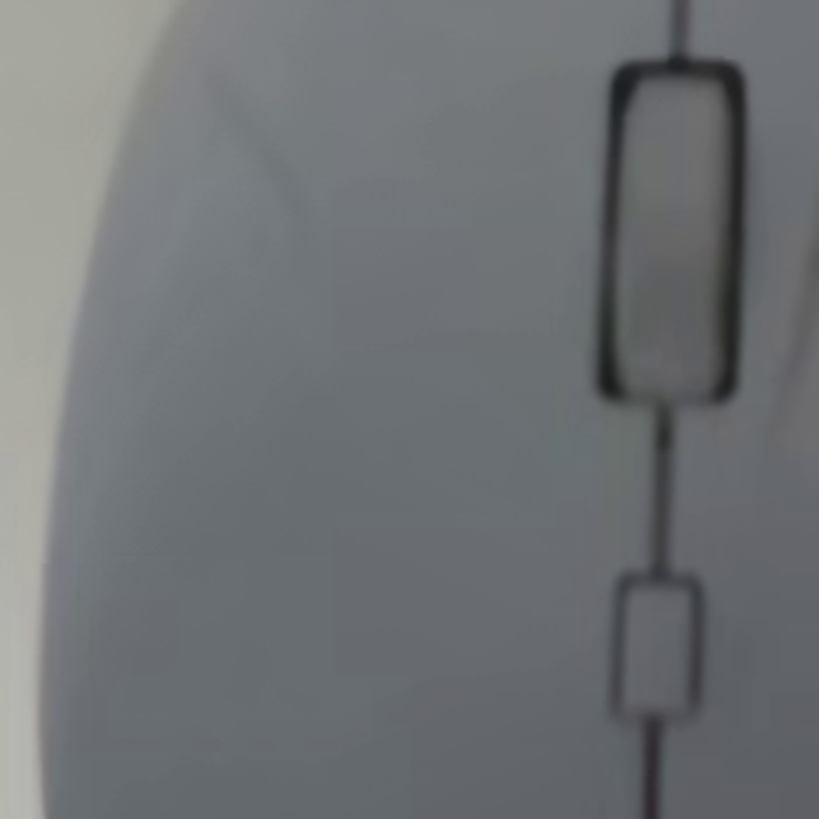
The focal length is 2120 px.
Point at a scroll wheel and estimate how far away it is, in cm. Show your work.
Pixel: (677, 124)
Edge pixels: (672, 64), (672, 404)
Size in pixels = 404 - 64 = 340 px
Real size ≈ 1.6 cm
Depth = focal length × real size / size in pixels = 2120 × 1.6 / 340 = 10.0 cm
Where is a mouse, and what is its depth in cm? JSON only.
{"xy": [677, 586], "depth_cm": 9.7}
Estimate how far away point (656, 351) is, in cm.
9.8
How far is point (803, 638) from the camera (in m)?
0.097
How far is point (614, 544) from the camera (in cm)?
9.7
